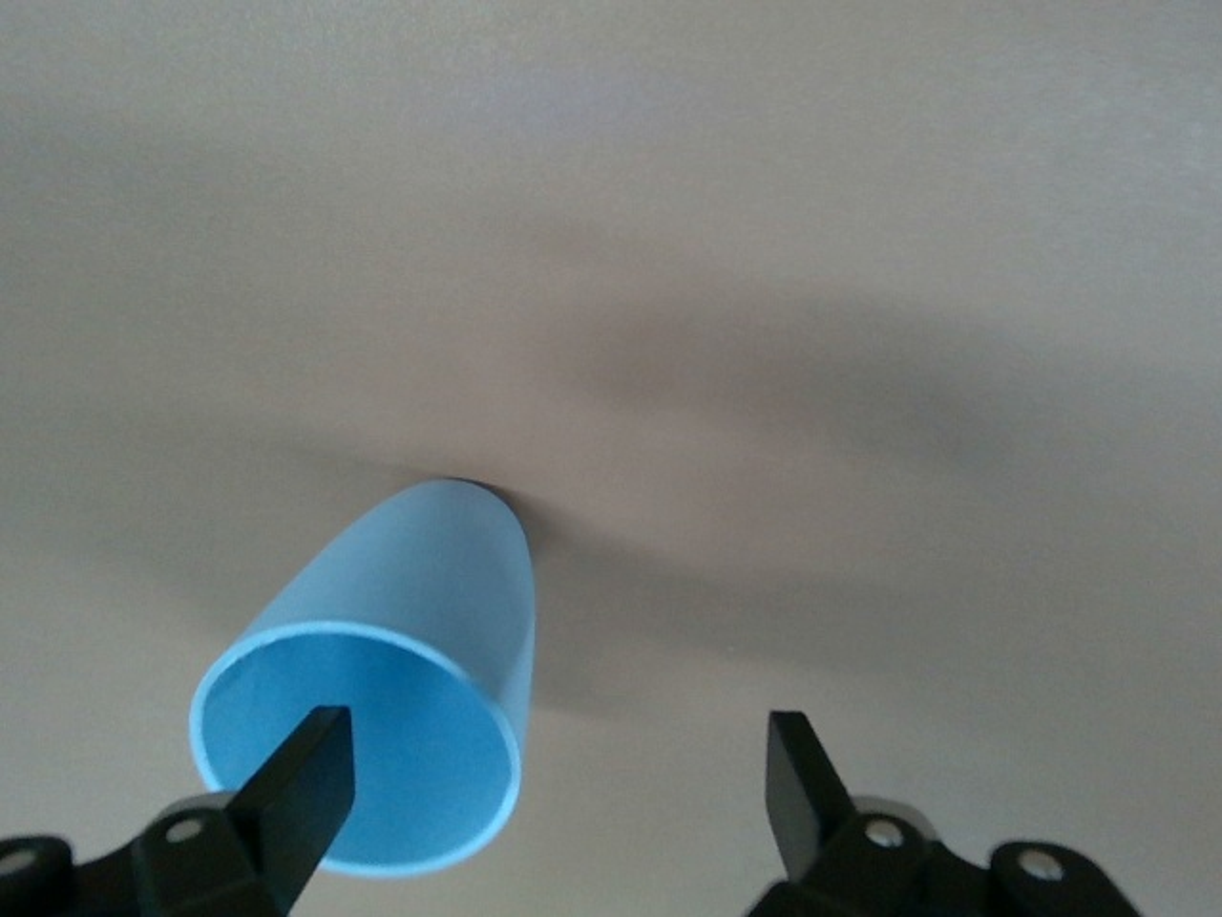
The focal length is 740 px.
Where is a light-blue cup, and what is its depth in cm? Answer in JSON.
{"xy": [405, 625], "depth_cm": 16.0}
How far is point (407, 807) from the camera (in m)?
0.200
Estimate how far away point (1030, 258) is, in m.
0.221
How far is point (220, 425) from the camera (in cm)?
25.0
